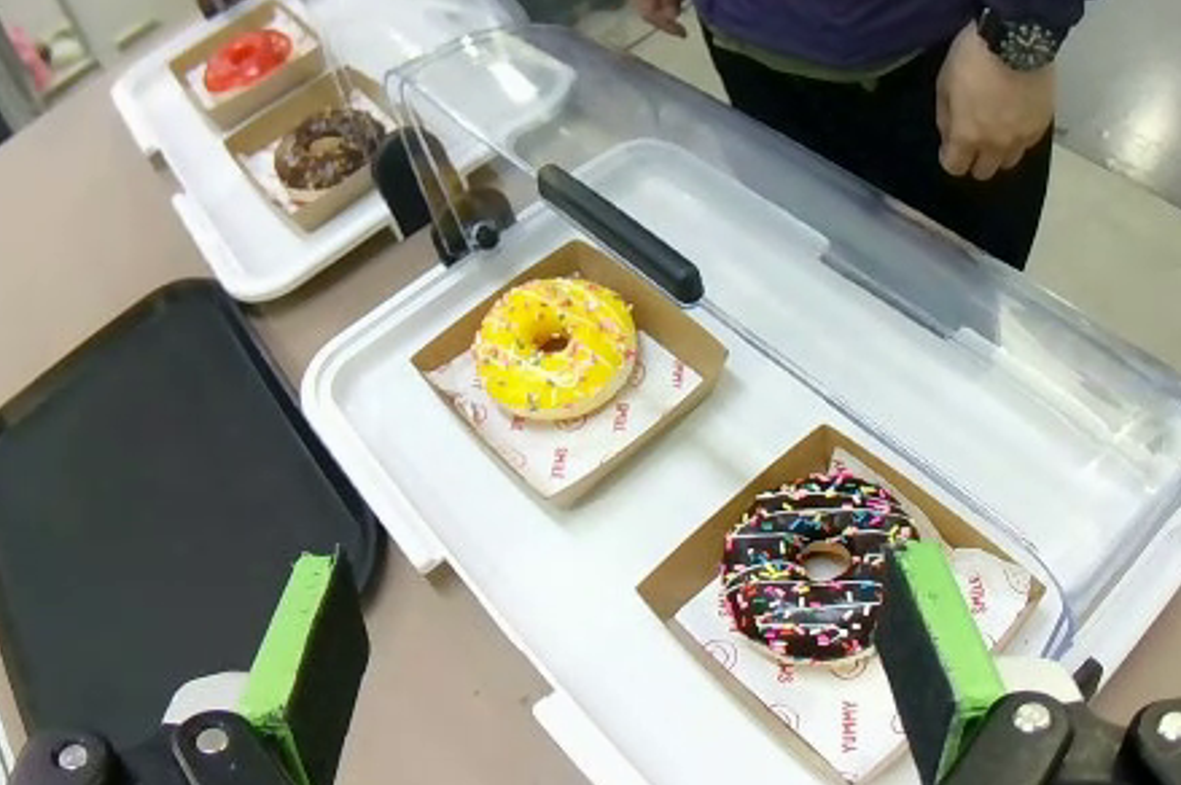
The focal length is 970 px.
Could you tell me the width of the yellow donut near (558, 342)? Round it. Roughly 9 cm.
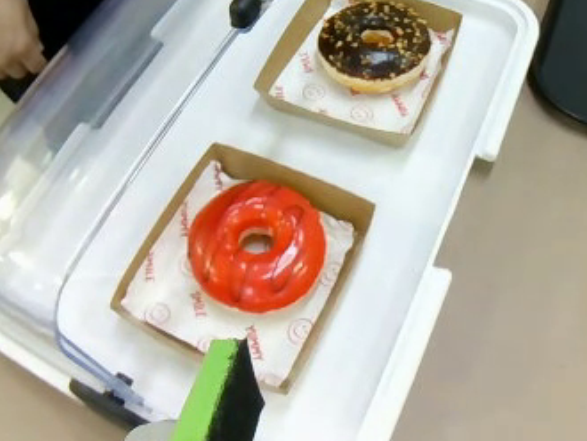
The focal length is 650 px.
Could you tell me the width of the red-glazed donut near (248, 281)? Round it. Roughly 9 cm.
